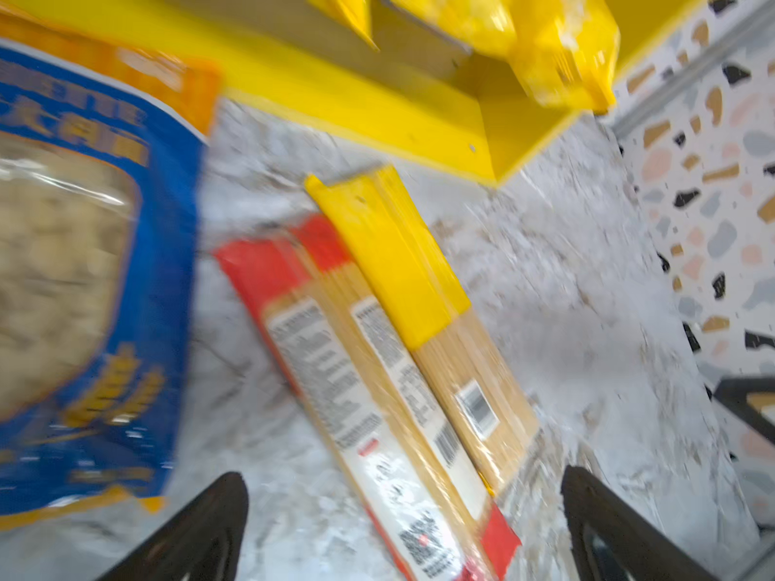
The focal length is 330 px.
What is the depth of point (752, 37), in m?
0.553
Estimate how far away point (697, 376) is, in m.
0.528
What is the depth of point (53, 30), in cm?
17.4
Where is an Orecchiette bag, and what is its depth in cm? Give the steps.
Location: (78, 117)
Opposite edges: (83, 36), (83, 509)
Size in the image = 509 - 36 = 473 px
True size: about 22.8 cm
Distance = focal length * true size / size in the image = 330 * 22.8 / 473 = 15.9 cm
